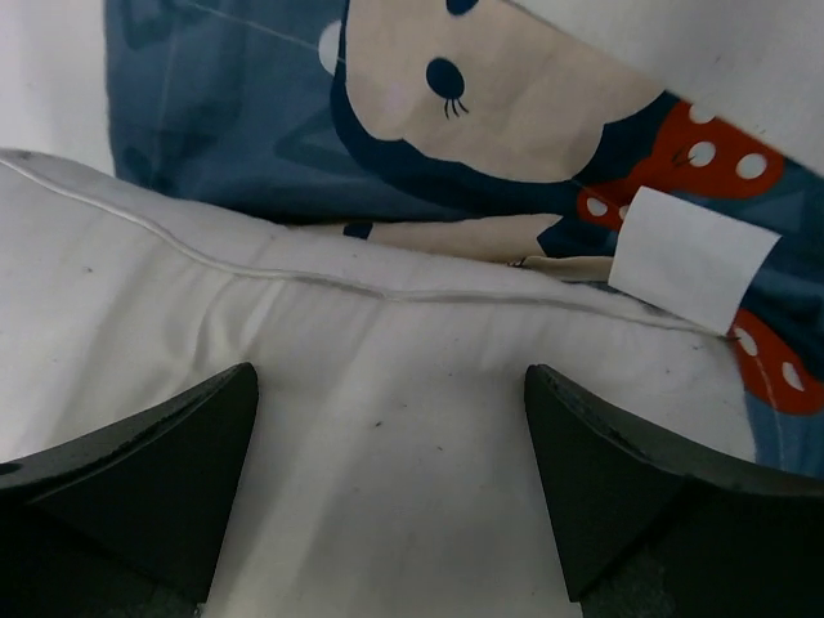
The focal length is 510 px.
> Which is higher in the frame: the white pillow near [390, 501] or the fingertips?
In the frame, the fingertips appear higher than the white pillow near [390, 501].
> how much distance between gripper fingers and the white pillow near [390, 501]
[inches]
The white pillow near [390, 501] is 1.4in away.
